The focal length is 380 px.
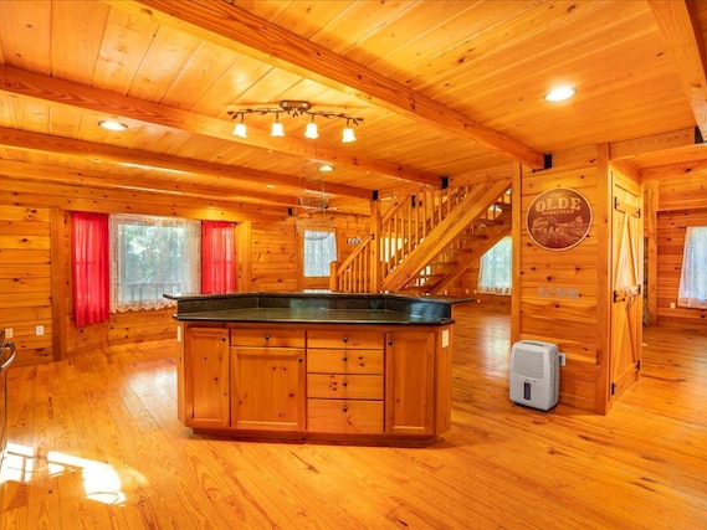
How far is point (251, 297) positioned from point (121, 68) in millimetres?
2015

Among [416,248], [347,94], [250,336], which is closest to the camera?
[347,94]

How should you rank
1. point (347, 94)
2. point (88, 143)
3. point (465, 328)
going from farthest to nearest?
point (465, 328), point (88, 143), point (347, 94)

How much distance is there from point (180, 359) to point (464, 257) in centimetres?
411

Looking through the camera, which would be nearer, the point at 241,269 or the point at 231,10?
the point at 231,10

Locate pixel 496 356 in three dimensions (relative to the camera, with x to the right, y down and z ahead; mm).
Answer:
(2052, 1318, 5359)

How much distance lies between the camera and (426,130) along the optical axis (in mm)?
3191

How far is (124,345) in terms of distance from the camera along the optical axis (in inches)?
239

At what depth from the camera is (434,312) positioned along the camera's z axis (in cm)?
304

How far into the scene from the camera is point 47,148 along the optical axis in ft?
11.3

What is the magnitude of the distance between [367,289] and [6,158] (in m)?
4.52

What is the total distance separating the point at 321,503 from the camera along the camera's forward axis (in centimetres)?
217

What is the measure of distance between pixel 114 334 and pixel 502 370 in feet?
18.8

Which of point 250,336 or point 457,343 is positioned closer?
point 250,336

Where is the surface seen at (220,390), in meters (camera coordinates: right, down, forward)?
(-1.00, 0.95, 2.91)

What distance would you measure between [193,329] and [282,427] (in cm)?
101

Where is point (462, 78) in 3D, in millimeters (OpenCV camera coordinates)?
(646, -1096, 2209)

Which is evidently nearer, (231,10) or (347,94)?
(231,10)

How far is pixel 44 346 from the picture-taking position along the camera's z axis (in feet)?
17.1

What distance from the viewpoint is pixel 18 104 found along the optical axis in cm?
278

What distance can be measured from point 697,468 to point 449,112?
2929 mm

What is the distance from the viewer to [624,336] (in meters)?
3.82

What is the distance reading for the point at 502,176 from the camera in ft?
14.0
